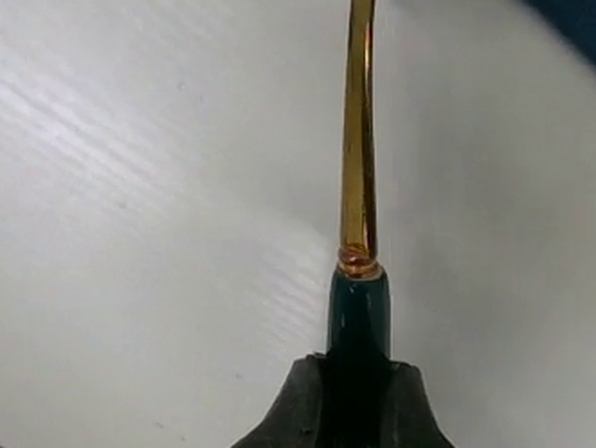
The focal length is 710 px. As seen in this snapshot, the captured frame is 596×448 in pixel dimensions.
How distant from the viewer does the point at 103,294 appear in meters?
0.191

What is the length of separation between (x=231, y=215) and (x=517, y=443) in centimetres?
10.9

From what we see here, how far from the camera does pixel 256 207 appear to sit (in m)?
0.180

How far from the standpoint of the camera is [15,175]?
0.180 metres

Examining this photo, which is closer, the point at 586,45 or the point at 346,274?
the point at 346,274

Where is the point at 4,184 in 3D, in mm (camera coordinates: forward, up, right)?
(181, 9, -70)

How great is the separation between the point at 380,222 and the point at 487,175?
0.095 feet

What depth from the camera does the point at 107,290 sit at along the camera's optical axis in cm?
19.1

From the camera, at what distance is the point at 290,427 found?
0.105m

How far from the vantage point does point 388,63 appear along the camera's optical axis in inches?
6.49

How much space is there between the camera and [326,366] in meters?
0.137

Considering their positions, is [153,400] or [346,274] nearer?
[346,274]

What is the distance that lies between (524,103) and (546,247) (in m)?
0.039

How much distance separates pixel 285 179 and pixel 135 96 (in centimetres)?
3.9

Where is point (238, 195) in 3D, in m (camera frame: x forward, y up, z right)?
(0.179, 0.007, -0.014)

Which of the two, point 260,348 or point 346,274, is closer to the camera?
point 346,274

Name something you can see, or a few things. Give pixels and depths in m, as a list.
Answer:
- spoon (359,134): 0.131 m
- table (69,134): 0.176 m

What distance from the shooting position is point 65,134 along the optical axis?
0.577ft
